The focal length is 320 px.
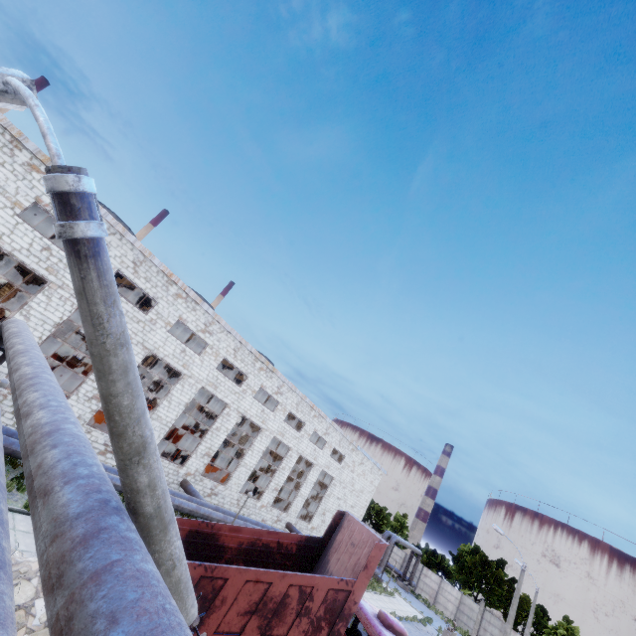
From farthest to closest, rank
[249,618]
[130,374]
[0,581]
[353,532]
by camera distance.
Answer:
[353,532] → [249,618] → [130,374] → [0,581]

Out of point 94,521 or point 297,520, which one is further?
point 297,520

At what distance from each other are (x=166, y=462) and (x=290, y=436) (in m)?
11.3

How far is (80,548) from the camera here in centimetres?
211

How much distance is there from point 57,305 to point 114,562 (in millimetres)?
18642

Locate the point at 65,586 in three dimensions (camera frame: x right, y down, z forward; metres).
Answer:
(-1.53, 1.63, 1.93)

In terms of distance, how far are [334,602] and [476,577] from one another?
52.2 meters

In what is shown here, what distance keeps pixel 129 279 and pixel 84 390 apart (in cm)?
653

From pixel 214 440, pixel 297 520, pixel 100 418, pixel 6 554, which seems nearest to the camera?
pixel 6 554

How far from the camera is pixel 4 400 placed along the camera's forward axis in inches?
600

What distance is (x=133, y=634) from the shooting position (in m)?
1.63

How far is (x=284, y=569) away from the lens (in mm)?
10992

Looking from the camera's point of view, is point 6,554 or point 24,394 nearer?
point 6,554

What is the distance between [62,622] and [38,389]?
12.7 ft

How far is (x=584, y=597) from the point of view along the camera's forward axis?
258ft

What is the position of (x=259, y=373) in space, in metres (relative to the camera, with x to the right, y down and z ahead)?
(-4.74, 4.50, 25.94)

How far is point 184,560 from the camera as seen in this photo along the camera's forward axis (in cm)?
296

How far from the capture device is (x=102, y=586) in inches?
73.3

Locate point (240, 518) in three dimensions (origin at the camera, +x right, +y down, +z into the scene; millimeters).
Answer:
(-5404, 14050, 22312)

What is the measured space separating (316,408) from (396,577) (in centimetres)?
3679

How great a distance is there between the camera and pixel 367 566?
900 cm

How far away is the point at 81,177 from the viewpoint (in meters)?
2.03

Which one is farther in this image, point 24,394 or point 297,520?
point 297,520
